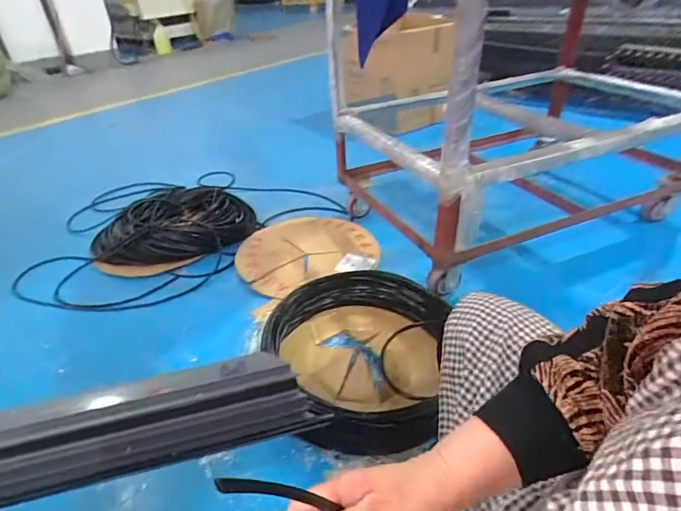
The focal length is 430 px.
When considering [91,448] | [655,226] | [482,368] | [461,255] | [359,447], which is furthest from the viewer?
[655,226]

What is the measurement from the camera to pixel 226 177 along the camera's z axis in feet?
6.563

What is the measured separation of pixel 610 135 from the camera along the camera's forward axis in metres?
1.176

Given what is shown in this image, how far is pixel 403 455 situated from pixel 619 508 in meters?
0.714

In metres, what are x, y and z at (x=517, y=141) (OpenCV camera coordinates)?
(0.734, -0.476, 1.864)

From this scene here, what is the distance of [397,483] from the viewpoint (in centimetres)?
31.3

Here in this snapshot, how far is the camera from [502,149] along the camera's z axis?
6.025 feet

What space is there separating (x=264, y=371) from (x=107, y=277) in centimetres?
117.0

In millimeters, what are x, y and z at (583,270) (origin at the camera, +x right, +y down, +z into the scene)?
(711, 44, 1325)

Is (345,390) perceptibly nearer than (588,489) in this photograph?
No

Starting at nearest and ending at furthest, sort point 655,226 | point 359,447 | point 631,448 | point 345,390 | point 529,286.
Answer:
1. point 631,448
2. point 359,447
3. point 345,390
4. point 529,286
5. point 655,226

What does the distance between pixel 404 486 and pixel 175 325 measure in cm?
96.5

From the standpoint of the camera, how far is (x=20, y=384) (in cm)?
107.0

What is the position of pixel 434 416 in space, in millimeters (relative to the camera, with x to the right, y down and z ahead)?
(175, 306, 835)

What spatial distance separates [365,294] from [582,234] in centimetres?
85.3

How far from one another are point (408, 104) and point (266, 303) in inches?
32.67

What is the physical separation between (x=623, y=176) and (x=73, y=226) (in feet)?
6.803

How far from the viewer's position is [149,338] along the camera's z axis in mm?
1099

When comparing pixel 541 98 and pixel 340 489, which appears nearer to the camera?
pixel 340 489

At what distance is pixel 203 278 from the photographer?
1370 millimetres

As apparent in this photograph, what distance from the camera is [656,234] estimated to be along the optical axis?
1423 mm

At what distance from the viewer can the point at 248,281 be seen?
1331 mm

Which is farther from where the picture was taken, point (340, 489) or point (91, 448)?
point (91, 448)
